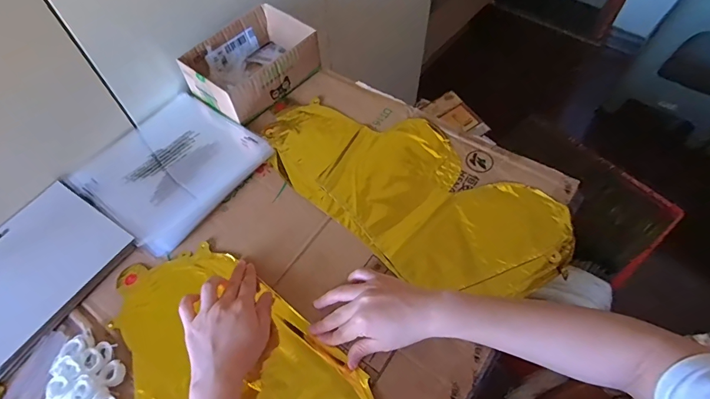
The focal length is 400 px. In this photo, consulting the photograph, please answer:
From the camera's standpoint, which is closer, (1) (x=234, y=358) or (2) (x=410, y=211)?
(1) (x=234, y=358)

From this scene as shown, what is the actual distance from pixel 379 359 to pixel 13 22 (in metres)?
0.642

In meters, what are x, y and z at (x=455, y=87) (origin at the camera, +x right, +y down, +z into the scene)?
(0.589, -0.659, 2.433)

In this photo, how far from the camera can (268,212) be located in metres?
0.547

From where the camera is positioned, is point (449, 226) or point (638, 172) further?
point (638, 172)

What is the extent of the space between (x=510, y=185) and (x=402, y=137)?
16.6 cm

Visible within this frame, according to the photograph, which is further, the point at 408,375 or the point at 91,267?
the point at 91,267

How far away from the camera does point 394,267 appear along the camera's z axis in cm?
50.1

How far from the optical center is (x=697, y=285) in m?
1.420

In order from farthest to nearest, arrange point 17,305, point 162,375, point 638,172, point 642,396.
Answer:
point 638,172
point 17,305
point 162,375
point 642,396

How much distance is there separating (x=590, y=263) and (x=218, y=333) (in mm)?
718

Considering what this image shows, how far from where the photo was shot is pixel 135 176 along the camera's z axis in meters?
0.568

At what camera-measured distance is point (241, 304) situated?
0.434m

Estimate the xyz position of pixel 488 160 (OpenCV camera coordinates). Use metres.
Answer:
(0.190, -0.056, 0.588)

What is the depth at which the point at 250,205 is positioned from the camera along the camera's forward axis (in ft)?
1.814

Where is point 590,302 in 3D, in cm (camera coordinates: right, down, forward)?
(41.2, 18.0, 71.7)

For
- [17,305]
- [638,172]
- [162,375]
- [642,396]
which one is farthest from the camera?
[638,172]

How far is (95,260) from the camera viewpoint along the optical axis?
0.511 metres

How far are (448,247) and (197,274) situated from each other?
0.317 m

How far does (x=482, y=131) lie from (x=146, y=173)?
0.863 metres

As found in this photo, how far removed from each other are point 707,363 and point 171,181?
608 mm

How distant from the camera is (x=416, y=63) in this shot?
158.5 cm

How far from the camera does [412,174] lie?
571 millimetres
